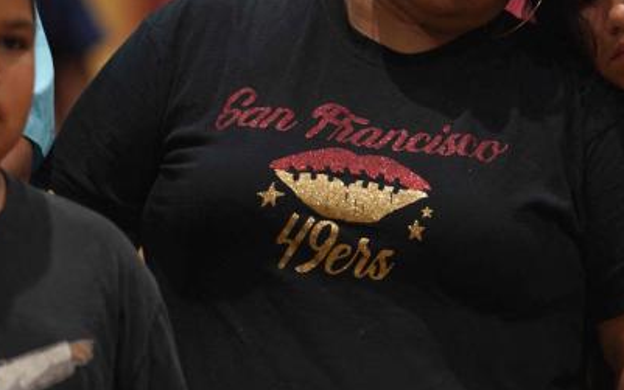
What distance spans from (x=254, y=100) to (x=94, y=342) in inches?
27.5

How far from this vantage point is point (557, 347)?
420 cm

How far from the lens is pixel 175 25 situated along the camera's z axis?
4289mm

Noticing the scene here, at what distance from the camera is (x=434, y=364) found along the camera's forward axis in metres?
4.06

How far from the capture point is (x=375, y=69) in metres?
4.22

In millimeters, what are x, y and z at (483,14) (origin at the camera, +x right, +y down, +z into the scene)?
(199, -210, 4263)

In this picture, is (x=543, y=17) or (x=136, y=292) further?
(x=543, y=17)

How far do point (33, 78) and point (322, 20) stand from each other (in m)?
0.84

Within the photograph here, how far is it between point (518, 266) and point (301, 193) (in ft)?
0.84

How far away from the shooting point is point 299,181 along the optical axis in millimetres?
4062

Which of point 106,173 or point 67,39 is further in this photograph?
point 67,39

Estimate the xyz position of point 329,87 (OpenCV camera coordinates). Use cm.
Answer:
(2, -12, 420)

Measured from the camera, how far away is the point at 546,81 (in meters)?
4.27

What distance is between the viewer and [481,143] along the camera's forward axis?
4.14 metres

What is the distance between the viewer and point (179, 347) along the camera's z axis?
419 cm

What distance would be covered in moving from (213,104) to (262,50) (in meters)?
0.10

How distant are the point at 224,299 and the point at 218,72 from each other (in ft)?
0.89

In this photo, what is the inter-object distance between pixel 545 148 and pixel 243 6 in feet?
1.40

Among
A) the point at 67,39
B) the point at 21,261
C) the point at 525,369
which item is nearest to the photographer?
the point at 21,261

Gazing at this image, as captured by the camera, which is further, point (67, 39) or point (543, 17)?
point (67, 39)

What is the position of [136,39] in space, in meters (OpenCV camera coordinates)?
(-0.20, -0.18, 4.30)

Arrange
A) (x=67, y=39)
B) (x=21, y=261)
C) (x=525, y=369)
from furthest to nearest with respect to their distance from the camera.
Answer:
1. (x=67, y=39)
2. (x=525, y=369)
3. (x=21, y=261)

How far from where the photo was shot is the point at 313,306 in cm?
406
